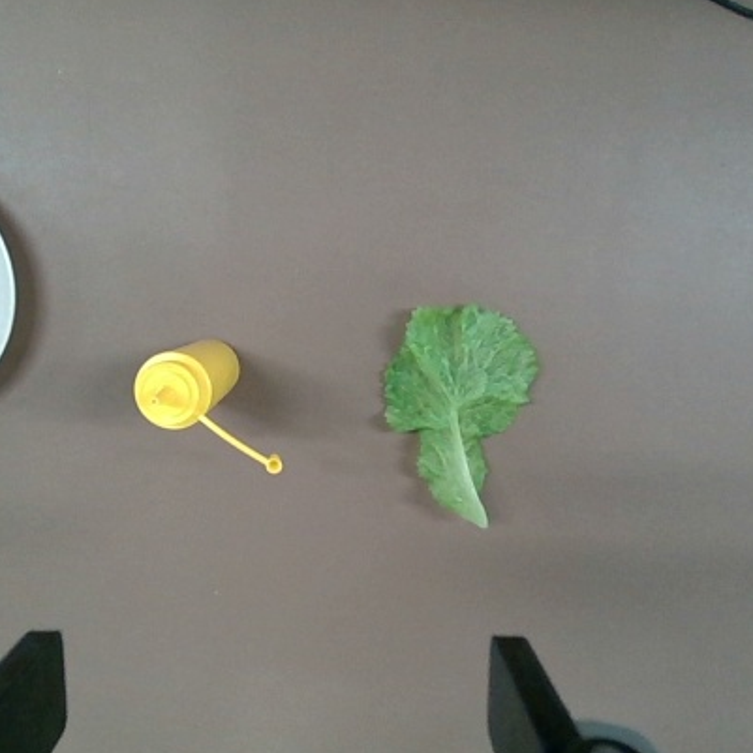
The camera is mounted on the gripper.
Prompt: You're looking through the wrist camera. How would you move to aim straight at the leaf?
Response: right 0.12 meters; up 0.03 meters

Prompt: You're looking through the wrist camera. How would you move to aim straight at the yellow squeeze bottle?
Response: left 0.07 meters; up 0.03 meters

Prompt: What's the camera depth reading for the yellow squeeze bottle?
Response: 0.43 meters

Prompt: How much approach distance remains between the fingertips and the leaf?
Response: 0.40 meters

